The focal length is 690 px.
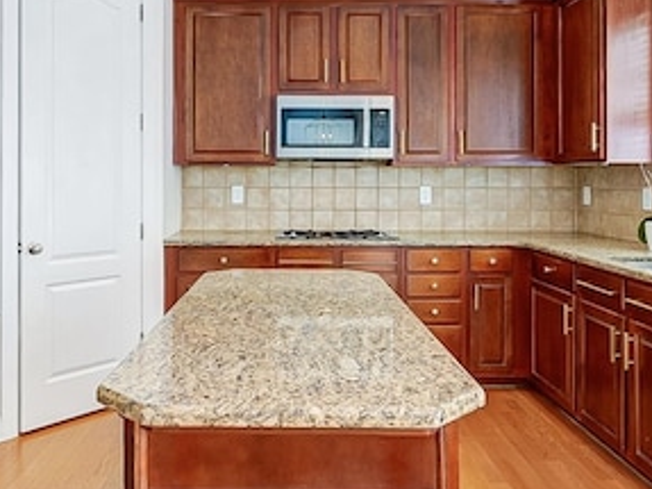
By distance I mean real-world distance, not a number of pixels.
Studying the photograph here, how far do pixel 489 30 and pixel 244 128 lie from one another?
1.64m

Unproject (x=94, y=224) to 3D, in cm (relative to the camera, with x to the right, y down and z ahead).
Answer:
(-121, -11, 354)

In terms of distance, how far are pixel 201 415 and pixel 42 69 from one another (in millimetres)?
2751

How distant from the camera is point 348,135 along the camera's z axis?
4238mm

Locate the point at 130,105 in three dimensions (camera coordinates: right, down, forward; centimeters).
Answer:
(-106, -76, 365)

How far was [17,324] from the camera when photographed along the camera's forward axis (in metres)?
3.27

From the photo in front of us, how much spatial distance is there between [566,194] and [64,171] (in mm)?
3200

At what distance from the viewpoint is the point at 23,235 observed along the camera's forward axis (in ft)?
10.7

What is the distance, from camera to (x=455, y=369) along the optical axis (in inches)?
52.1

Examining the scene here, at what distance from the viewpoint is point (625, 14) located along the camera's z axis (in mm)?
3626

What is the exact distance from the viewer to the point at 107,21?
3515mm

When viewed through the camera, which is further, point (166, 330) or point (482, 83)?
point (482, 83)

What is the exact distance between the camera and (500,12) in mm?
4258

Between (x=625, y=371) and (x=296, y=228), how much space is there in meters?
2.23

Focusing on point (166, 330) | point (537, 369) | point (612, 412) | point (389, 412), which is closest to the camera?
point (389, 412)

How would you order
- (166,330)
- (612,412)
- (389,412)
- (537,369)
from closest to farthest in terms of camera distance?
(389,412) < (166,330) < (612,412) < (537,369)

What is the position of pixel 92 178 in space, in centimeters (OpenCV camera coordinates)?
(-122, -35, 351)

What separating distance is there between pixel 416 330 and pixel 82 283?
2362 mm

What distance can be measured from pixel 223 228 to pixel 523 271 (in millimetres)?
1889

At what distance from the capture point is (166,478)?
4.78 ft

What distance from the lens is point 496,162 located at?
4372mm

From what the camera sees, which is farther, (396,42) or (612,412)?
(396,42)

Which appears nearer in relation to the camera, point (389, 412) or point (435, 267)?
point (389, 412)
